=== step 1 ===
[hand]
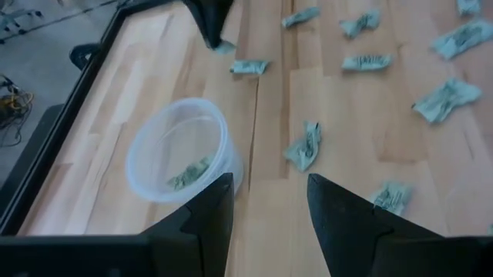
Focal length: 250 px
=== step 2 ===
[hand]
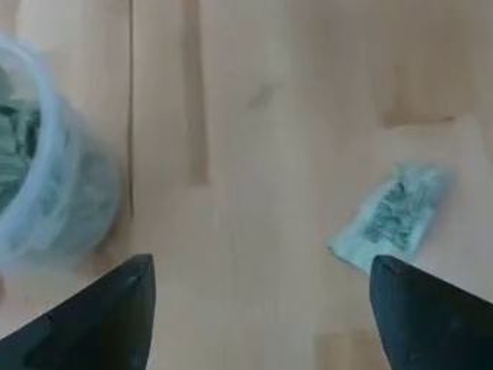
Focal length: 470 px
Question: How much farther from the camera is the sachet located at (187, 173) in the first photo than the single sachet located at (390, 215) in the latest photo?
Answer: 6.8 cm

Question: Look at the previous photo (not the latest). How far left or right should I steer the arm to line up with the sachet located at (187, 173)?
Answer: left: 7.8 cm

